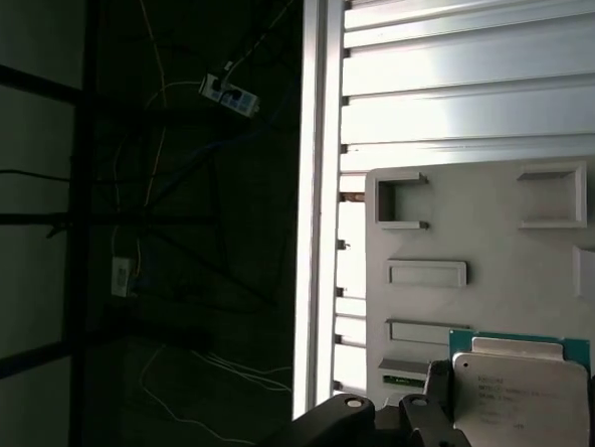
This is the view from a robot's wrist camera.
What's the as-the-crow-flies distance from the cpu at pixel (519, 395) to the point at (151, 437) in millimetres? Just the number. 1545
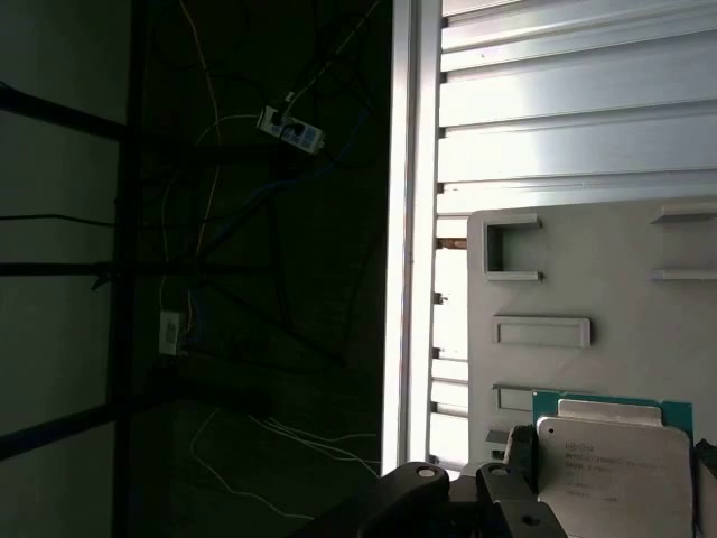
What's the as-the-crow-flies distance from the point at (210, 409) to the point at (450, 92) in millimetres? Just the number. 1302
